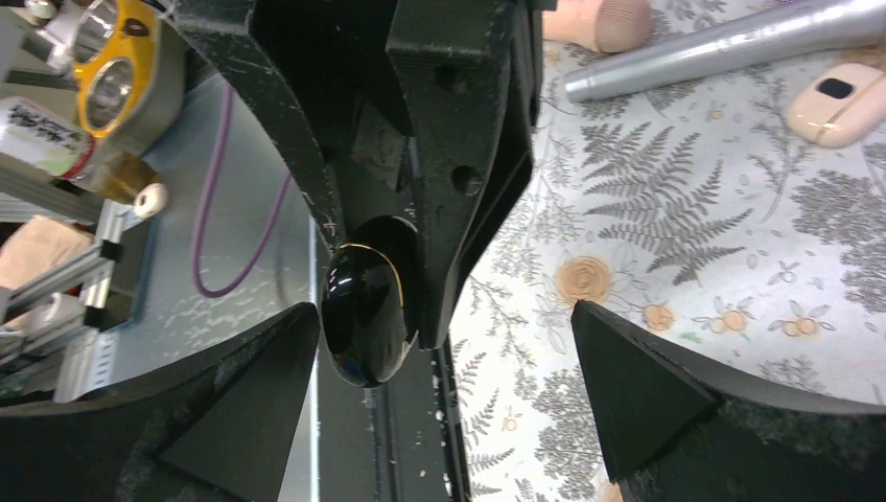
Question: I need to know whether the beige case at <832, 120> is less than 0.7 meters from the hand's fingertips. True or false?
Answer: True

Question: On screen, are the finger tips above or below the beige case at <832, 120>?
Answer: Below

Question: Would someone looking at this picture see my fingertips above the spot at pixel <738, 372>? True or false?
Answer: True

